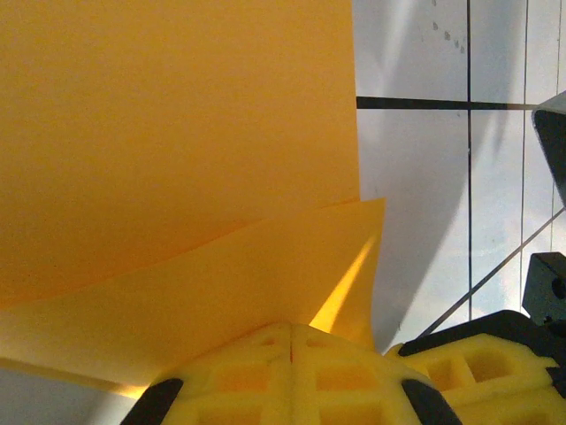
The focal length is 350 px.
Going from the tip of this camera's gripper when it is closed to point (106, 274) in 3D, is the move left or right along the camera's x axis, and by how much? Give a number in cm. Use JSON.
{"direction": "left", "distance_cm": 3.3}

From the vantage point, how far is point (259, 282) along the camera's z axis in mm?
85

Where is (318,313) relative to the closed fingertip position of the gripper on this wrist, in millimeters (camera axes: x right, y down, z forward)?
(9, -6, 7)

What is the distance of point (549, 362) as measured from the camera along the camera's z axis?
3.43 inches

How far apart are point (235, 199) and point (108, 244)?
0.029 meters

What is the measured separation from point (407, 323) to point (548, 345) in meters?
0.058

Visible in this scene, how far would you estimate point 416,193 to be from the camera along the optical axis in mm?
143

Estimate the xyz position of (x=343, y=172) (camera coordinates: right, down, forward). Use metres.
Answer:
(0.019, -0.013, 0.109)

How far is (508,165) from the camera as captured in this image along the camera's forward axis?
22.3 cm

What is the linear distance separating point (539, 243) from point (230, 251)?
31.8 centimetres

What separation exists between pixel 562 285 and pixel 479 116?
0.352 feet

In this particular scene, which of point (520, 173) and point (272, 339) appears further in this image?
point (520, 173)

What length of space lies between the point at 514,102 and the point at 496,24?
5.5 cm

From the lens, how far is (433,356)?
103 millimetres

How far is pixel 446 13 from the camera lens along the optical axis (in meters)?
0.151

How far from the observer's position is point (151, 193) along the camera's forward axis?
68 millimetres

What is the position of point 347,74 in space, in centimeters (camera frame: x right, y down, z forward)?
(2.0, -4.3, 10.8)

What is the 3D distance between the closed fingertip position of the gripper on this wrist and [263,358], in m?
0.023

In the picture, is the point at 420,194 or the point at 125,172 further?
the point at 420,194

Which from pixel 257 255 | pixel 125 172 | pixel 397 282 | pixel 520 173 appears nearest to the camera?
pixel 125 172

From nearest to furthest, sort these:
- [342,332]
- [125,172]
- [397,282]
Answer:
[125,172], [342,332], [397,282]

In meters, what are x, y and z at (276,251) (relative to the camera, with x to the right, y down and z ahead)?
(-0.001, 0.009, 0.089)

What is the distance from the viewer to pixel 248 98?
83 millimetres

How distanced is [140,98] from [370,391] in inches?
2.69

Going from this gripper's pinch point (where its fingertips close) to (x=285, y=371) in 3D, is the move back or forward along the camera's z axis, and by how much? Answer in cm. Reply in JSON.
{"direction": "back", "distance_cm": 2.7}

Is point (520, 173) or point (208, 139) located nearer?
point (208, 139)

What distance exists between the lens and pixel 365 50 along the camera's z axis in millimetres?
114
